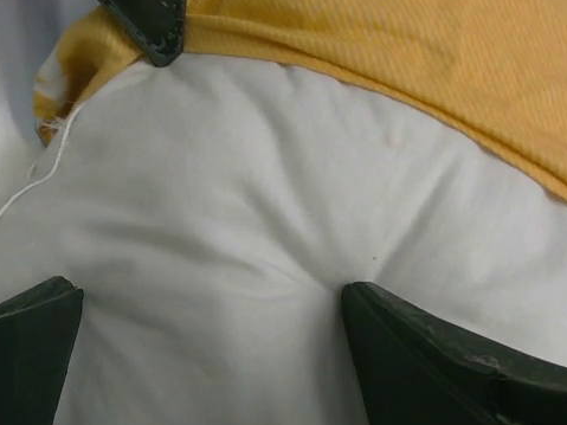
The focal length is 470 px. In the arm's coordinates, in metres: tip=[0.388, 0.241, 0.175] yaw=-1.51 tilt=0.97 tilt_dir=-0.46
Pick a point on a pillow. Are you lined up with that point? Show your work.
Pillow: at (223, 191)
Where the gripper would land, going straight down: (210, 292)
Error right in the picture ~ 0.002 m
Error up in the picture ~ 0.033 m
Picture right, in the arm's axes = (cos(yaw), sin(yaw)) = (cos(-1.51), sin(-1.51)) = (0.061, -0.998)
Picture up, in the arm's axes = (-sin(yaw), cos(yaw)) = (0.998, 0.061)
Move = error right * picture right + error up * picture up = 0.002 * (0.061, -0.998) + 0.033 * (0.998, 0.061) = (0.033, 0.000) m
New position = tip + move = (0.388, 0.241) + (0.033, 0.000) = (0.421, 0.241) m
Length of the move = sqrt(0.033**2 + 0.000**2) = 0.033 m
Lined up (within 0.02 m)? 0.033 >= 0.02, so no
